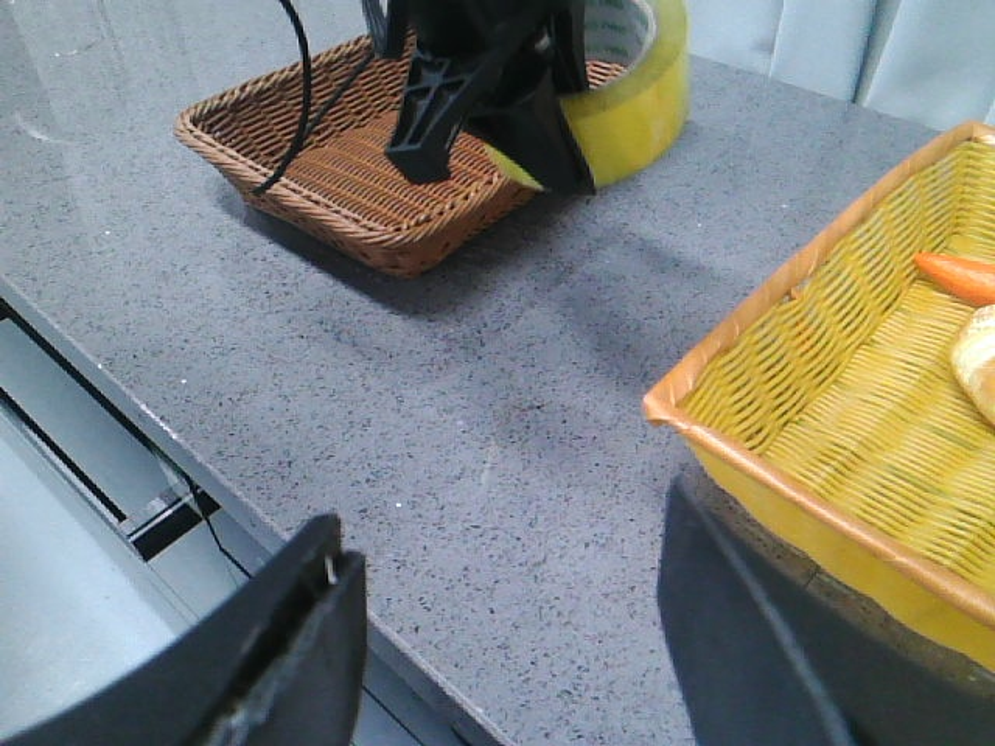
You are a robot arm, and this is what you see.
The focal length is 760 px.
Would a rule saying the gripper must be to the right of the tape, in the camera's view, be satisfied? Answer: No
Which half of the photo could be discarded by mistake without losing the part of the yellow basket at (820,404), left or right? Answer: Left
Would shoving the yellow basket at (820,404) leftward bring it closer to the middle of the picture? Answer: Yes
